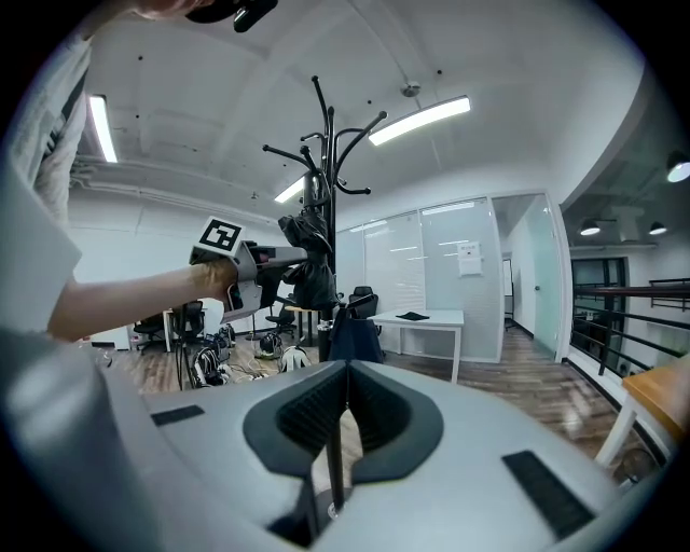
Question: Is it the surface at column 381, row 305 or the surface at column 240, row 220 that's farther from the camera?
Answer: surface at column 240, row 220

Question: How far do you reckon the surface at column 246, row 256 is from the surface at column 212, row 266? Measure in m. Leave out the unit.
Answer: 0.06

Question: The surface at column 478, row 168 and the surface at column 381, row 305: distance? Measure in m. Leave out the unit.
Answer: 2.91

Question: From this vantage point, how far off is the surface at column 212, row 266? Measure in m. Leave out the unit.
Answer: 0.21

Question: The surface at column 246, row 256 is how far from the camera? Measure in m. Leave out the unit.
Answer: 0.22

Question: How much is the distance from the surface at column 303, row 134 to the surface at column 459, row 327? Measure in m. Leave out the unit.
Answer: 3.69

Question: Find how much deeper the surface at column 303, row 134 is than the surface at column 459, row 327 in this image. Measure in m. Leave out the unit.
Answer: 0.97

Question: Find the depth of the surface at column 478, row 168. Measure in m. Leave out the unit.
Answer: 1.92

